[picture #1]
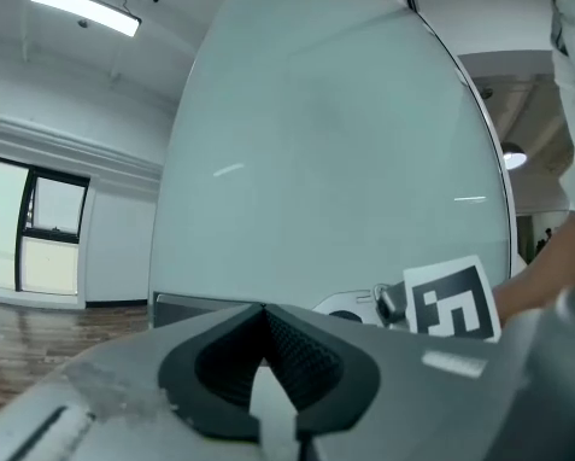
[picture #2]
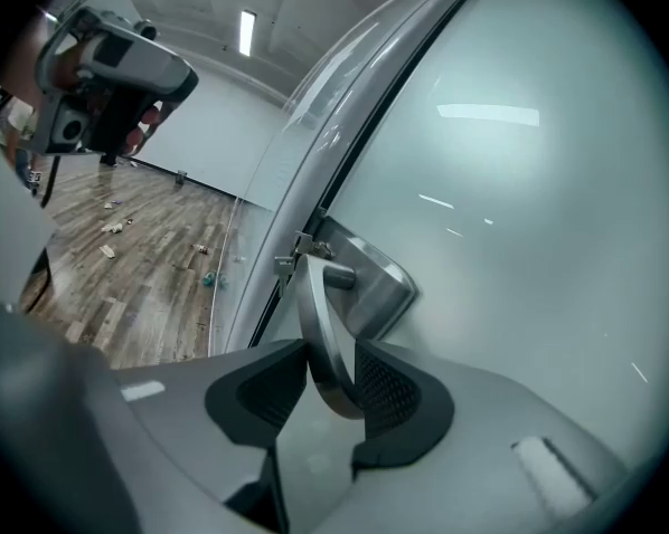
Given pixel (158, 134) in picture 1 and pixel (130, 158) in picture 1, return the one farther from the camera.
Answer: pixel (158, 134) in picture 1
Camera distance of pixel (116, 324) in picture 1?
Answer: roughly 1.36 m
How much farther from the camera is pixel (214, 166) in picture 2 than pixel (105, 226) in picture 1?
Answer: 1.37 m
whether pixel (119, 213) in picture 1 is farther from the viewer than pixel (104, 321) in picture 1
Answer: yes
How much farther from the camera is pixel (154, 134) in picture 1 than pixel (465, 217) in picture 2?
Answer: 1.83 m
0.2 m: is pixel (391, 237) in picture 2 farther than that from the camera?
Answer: no
